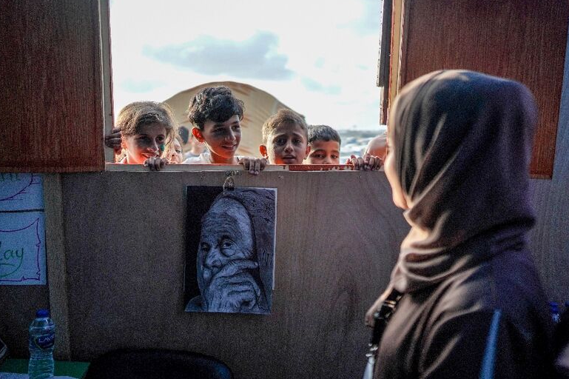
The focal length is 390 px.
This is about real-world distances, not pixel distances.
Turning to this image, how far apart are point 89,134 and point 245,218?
25.1 inches

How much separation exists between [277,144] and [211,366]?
1344mm

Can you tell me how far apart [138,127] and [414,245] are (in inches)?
70.8

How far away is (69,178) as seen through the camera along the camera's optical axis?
1.44 m

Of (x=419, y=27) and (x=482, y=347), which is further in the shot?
(x=419, y=27)

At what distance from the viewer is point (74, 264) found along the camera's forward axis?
149cm

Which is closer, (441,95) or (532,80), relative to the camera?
(441,95)

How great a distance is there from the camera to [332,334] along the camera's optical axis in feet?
5.00

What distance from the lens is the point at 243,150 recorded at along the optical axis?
8846mm

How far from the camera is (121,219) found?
147 centimetres

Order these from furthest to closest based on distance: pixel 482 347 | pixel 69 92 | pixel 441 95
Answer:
pixel 69 92 → pixel 441 95 → pixel 482 347

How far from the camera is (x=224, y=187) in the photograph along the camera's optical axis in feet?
4.73

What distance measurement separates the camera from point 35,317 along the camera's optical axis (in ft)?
4.93

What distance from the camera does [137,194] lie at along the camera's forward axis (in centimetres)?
146

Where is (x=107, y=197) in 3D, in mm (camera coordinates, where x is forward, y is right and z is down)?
(1456, -667, 30)

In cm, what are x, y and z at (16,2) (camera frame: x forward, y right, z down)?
(130, -90, -63)

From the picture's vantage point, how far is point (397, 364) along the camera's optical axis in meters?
0.86

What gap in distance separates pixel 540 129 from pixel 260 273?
1.15 meters

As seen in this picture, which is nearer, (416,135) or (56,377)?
(416,135)

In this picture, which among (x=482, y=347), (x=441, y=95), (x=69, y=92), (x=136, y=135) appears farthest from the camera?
(x=136, y=135)

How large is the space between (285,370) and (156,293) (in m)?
0.60

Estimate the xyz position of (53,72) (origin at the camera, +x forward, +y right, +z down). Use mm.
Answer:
(1343, -800, -403)

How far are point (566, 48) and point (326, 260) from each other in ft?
3.77
